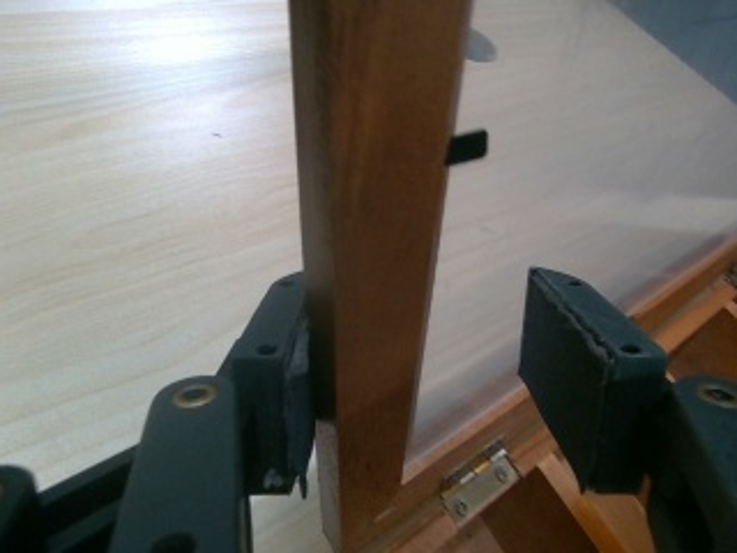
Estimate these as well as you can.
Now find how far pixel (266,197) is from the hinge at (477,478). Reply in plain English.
Looks like 166 millimeters.
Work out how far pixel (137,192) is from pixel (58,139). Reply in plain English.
My estimate is 46 millimeters.
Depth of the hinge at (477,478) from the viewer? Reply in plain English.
It's roughly 123 millimeters from the lens.
